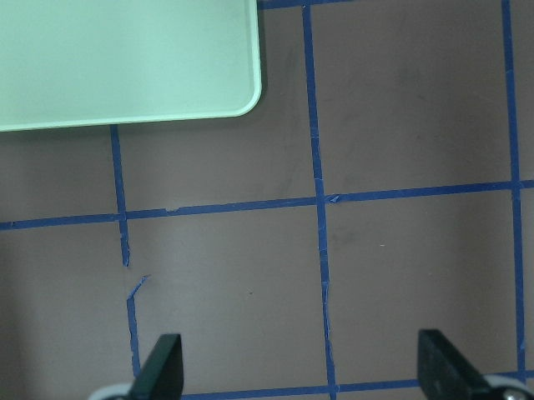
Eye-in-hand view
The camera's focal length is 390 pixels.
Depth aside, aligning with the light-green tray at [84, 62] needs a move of 23.6 centimeters to the left and 19.2 centimeters up.
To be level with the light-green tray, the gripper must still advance 32.3 centimeters.
